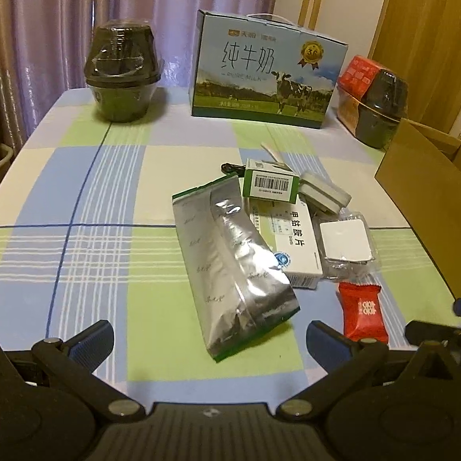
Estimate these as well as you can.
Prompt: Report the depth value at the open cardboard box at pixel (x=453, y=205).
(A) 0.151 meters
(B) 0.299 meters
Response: B

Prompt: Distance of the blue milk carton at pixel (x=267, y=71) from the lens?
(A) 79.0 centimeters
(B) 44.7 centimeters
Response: B

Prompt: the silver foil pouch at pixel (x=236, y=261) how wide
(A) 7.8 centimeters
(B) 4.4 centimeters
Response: A

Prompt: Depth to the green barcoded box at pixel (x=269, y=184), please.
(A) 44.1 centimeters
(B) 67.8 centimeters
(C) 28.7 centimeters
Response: C

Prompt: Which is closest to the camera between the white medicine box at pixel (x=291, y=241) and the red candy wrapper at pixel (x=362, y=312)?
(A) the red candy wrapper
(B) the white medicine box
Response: A

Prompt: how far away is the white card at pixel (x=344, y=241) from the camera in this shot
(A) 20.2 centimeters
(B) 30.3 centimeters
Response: B

